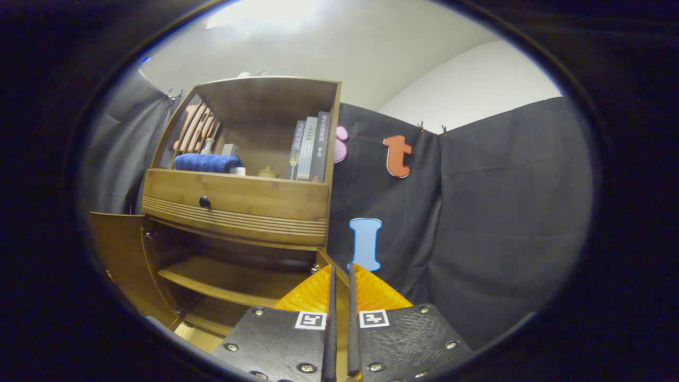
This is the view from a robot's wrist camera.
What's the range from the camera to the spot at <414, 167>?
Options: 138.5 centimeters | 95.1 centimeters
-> 95.1 centimeters
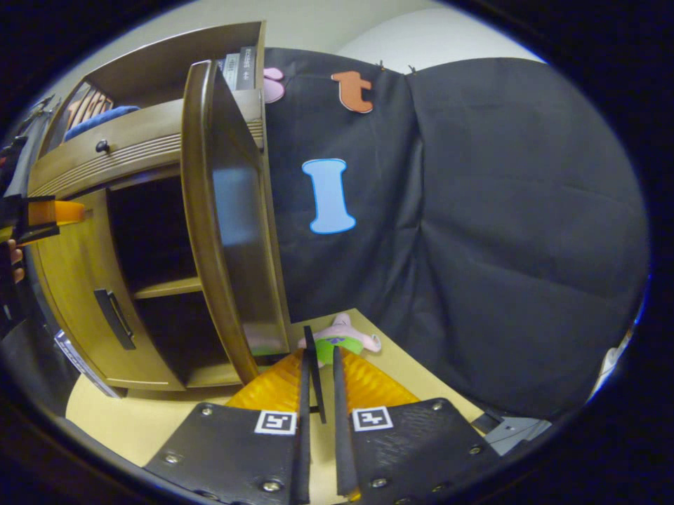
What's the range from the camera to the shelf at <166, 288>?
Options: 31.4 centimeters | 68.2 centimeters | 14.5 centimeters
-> 31.4 centimeters
